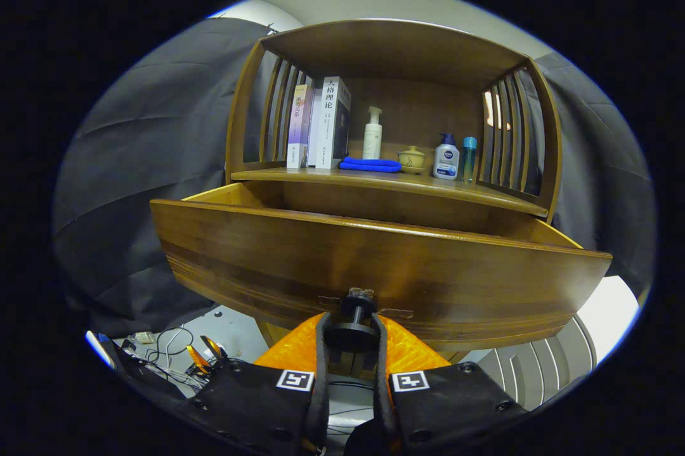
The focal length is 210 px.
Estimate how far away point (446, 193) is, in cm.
25.9
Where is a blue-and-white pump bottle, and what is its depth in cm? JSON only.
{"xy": [446, 158], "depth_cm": 44.6}
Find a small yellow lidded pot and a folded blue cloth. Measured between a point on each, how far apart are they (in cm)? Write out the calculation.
Small yellow lidded pot: at (411, 158), depth ≈ 46.4 cm
Folded blue cloth: at (370, 165), depth ≈ 42.8 cm
Difference in the image plane ≈ 11.3 cm
Depth difference = 46.4 − 42.8 = 3.6 cm
Distance = √(difference in the image plane² + depth difference²) = √(11.3² + 3.6²) = 11.9 cm
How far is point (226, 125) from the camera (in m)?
0.684
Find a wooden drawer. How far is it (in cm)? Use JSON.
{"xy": [377, 266], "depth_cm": 13.7}
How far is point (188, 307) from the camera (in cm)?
75.6
